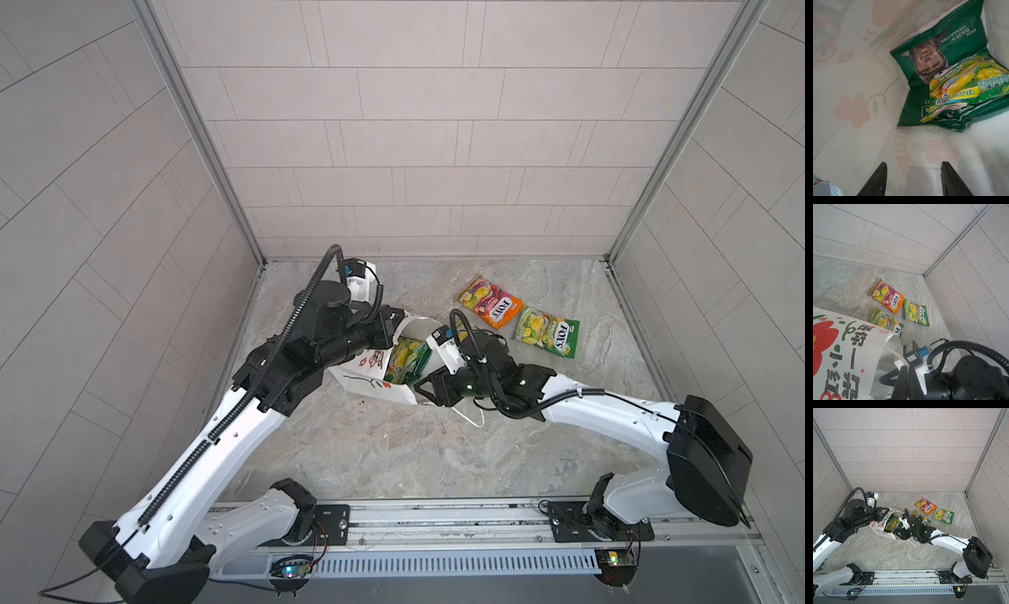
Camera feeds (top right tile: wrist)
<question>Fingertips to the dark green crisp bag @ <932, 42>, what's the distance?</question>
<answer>about 22.8cm</answer>
